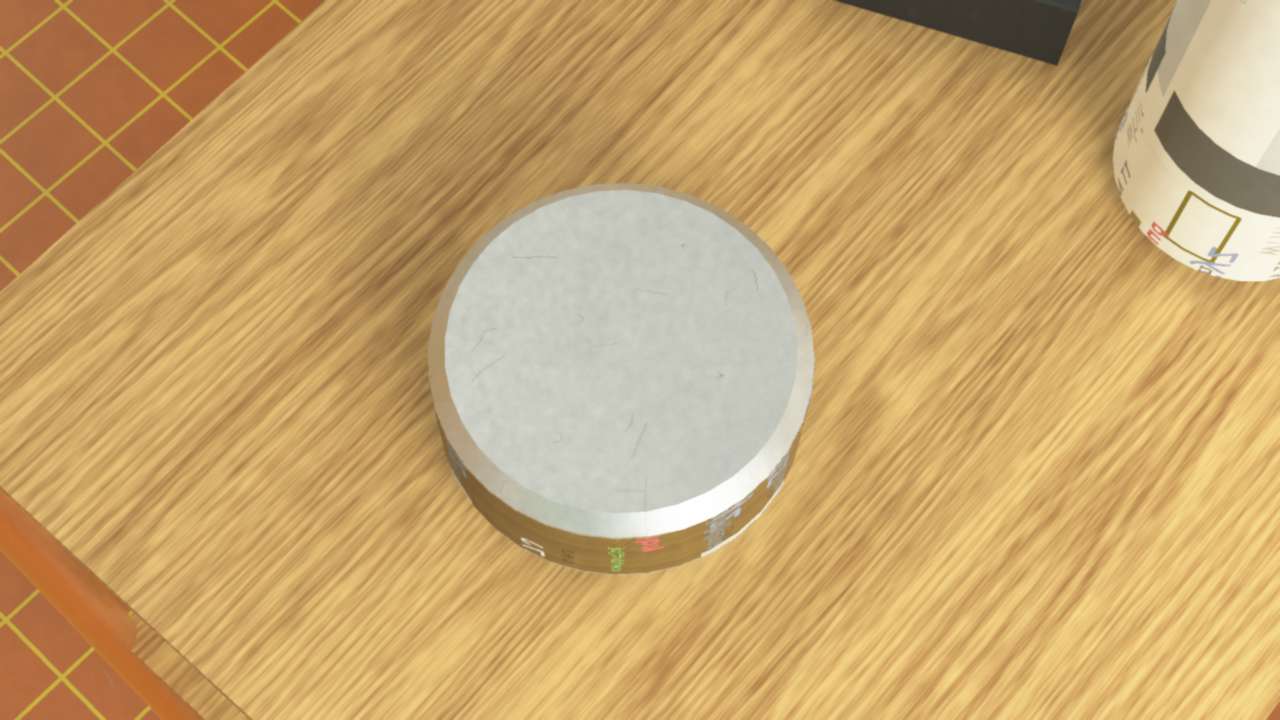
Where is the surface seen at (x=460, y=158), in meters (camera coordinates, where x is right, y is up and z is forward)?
(-0.044, 0.050, 0.481)

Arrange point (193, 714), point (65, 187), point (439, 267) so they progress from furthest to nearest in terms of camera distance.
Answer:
point (65, 187), point (193, 714), point (439, 267)

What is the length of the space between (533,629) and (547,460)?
0.146 ft

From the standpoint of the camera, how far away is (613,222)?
1.427 feet

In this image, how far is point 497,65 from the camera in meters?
0.492

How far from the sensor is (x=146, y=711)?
0.871 meters

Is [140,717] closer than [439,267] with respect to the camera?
No

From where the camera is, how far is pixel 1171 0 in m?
0.502

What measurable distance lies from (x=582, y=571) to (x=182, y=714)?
352 millimetres

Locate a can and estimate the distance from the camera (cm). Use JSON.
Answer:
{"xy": [620, 377], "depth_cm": 42.0}

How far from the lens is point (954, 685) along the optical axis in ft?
1.409

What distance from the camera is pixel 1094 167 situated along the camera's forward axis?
0.482 meters

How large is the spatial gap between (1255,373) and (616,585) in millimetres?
160

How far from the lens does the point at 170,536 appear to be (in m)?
0.441

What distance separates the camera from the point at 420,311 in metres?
0.464

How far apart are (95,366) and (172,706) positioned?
0.973ft

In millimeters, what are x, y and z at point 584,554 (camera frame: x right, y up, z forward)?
(-12, -42, 423)

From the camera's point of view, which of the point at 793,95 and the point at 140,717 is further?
the point at 140,717
